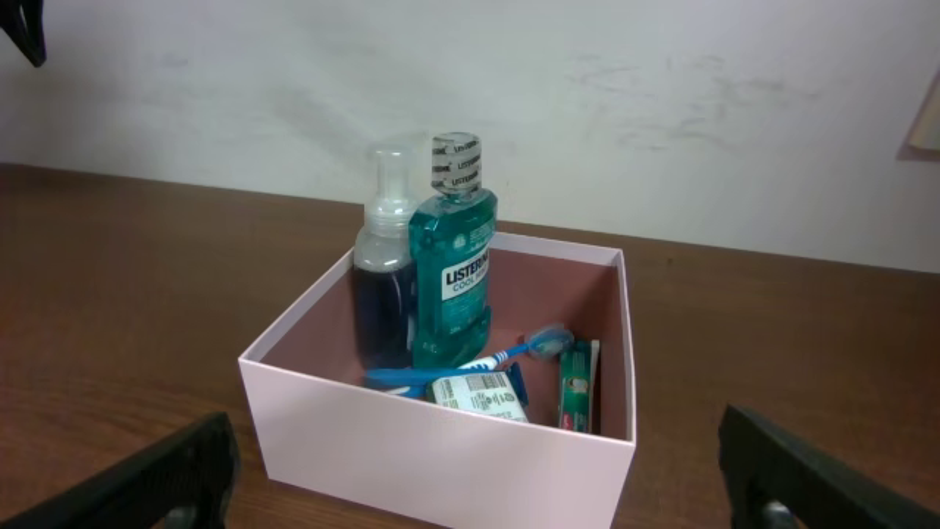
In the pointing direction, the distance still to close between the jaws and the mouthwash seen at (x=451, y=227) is 21.4 cm.
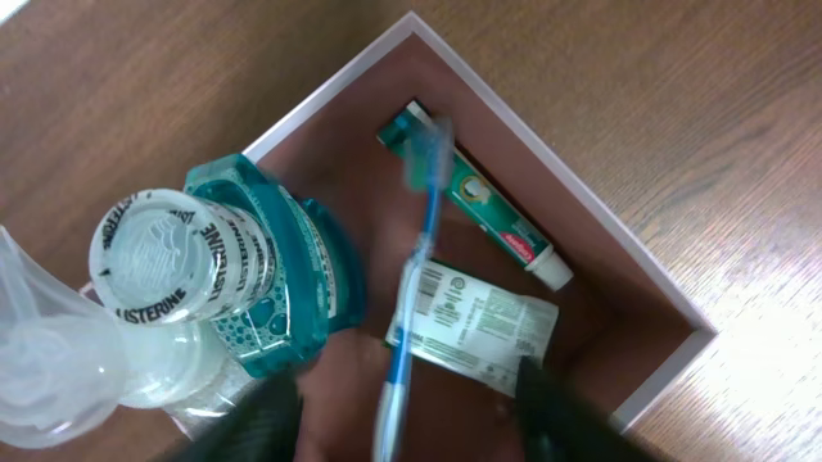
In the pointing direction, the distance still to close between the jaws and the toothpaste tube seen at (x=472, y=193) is 16.4 cm.
